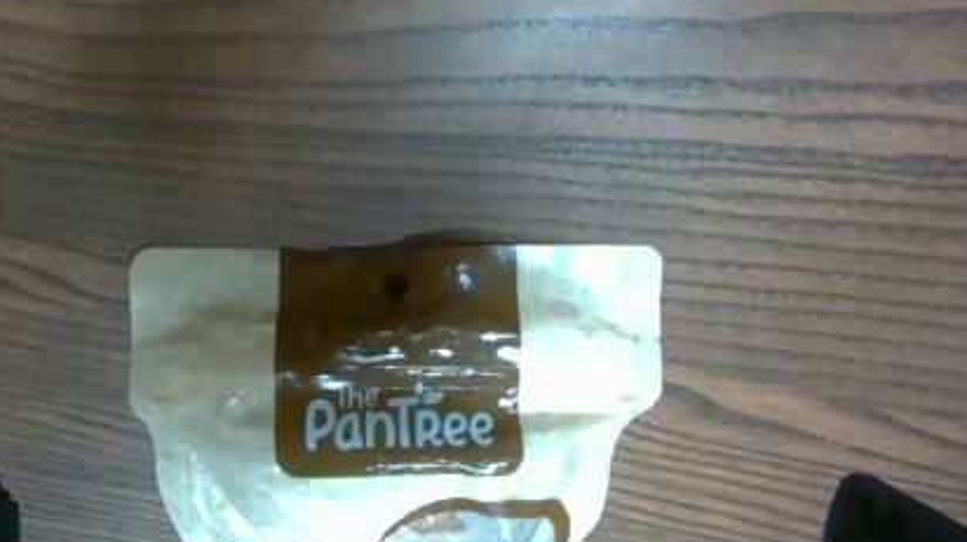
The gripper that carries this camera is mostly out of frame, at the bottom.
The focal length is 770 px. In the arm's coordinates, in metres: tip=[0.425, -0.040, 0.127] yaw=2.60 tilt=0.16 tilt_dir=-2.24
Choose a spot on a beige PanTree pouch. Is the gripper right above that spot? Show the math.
Beige PanTree pouch: at (390, 390)
Going straight down, the gripper lands at: (393, 231)
Error right in the image ≈ 0.000 m
Error up in the image ≈ -0.040 m
Image right, in the arm's axes = (cos(yaw), sin(yaw)) = (cos(2.60), sin(2.60)) = (-0.857, 0.516)
Image up, in the arm's axes = (-sin(yaw), cos(yaw)) = (-0.516, -0.857)
Move = error right × image right + error up × image up = 0.000 × (-0.857, 0.516) + (-0.040) × (-0.516, -0.857) = (0.021, 0.034) m
Goal = tip + move = (0.425, -0.040) + (0.021, 0.034) = (0.446, -0.006) m
Length of the move = √(0.021² + 0.034²) = 0.040 m
Lined up (within 0.02 m)? 0.040 ≥ 0.02, so no
